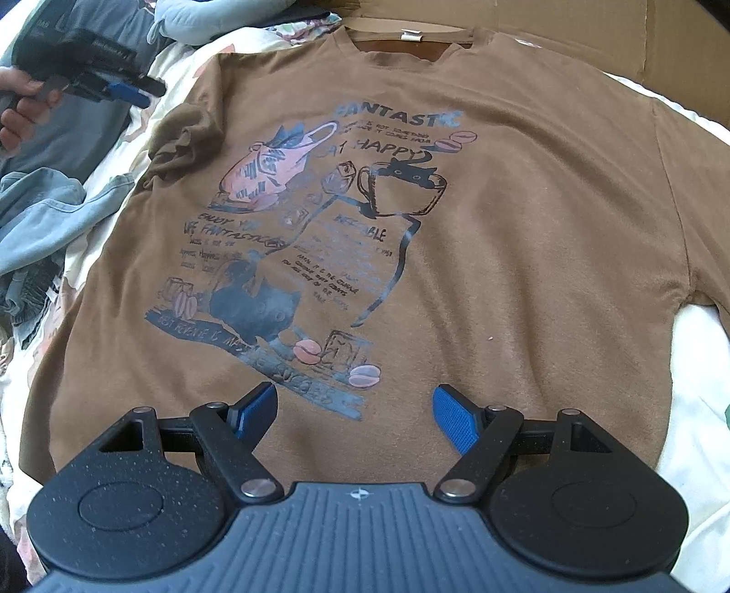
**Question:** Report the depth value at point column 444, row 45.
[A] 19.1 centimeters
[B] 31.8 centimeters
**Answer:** B

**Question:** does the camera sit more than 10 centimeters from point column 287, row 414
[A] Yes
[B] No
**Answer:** A

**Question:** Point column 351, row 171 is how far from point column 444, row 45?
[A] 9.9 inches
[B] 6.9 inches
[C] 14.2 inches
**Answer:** A

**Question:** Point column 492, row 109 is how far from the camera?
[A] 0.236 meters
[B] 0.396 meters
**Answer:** A

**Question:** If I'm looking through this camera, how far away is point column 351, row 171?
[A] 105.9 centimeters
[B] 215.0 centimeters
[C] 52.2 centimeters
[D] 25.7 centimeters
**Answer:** D

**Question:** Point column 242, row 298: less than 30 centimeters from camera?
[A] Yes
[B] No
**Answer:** A

